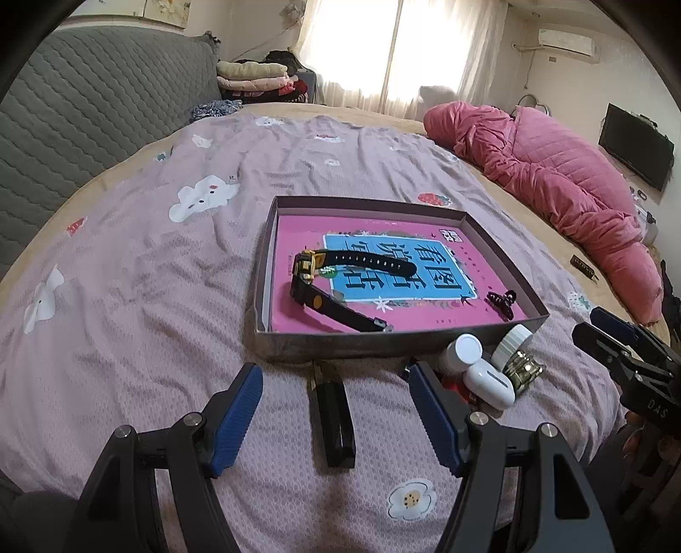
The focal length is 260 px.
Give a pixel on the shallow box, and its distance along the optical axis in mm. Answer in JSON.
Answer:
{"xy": [272, 260], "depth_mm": 269}

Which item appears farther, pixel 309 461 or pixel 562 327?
pixel 562 327

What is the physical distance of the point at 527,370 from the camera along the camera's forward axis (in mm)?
189

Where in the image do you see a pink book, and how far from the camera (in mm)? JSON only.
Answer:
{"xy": [296, 309], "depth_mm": 230}

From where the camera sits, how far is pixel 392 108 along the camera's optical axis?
220.6cm

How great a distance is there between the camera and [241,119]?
2.412 feet

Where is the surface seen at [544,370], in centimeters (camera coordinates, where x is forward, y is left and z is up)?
(21.4, -22.8, -8.0)

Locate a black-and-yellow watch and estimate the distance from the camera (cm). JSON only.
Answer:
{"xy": [304, 266], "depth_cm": 21.0}

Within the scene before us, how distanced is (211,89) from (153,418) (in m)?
1.756

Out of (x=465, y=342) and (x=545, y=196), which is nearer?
(x=465, y=342)

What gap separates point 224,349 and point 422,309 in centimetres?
18.6

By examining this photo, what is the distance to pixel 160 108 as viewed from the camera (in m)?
0.652

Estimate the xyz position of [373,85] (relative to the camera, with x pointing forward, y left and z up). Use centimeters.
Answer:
(200.9, -36.1, 218.5)

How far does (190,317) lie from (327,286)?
13.4cm

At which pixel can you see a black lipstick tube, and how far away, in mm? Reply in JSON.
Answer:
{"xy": [334, 420], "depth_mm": 158}

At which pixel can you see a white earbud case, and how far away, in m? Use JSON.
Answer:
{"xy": [489, 385], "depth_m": 0.184}

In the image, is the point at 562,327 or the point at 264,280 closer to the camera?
the point at 264,280

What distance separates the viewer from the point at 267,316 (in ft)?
0.701

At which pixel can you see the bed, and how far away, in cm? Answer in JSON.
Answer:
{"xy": [140, 263], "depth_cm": 24.3}

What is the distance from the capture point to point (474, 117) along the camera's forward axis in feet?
2.450

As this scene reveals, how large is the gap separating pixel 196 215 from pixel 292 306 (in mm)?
225

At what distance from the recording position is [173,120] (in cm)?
76.9

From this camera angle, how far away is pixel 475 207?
0.489m
